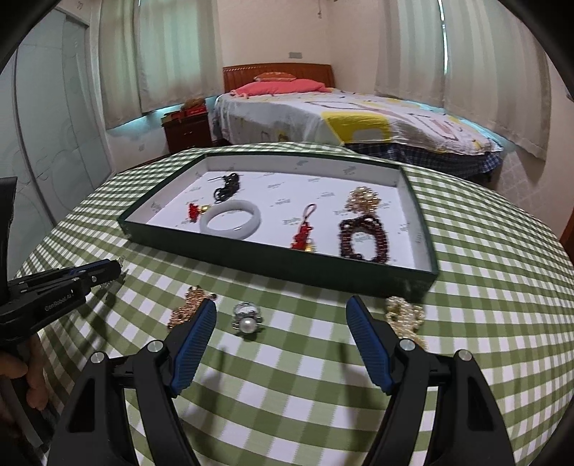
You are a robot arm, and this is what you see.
- what is distance of the point at [266, 336] to the camera
- About 5.6 inches.
- I'd like the distance from the camera to the point at [349, 220].
- The camera is 8.5 inches from the point at [349, 220].
- What is the distance between the point at [230, 126] and the point at [409, 182], measured point to point?
- Around 61.9 inches, point to point.
- Give me the depth of the point at [230, 126].
- I'd say 57.4 inches.
- The point at [310, 194] to the point at [266, 336], how far?
- They're about 7.7 inches apart.
- Taking 4 inches as the threshold, is the point at [197, 298] beyond it from the camera? (yes/no)
- yes
- I'd like the distance from the camera to the point at [409, 182].
- The camera is 9.1 inches from the point at [409, 182].
